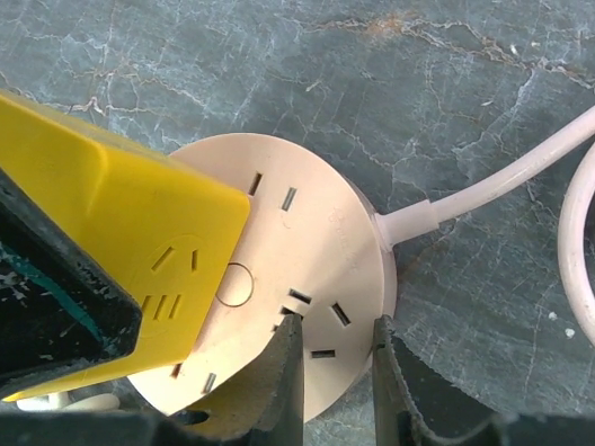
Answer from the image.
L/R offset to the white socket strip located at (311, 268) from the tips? left 0.9 centimetres
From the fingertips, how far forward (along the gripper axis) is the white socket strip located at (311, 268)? roughly 1.5 centimetres
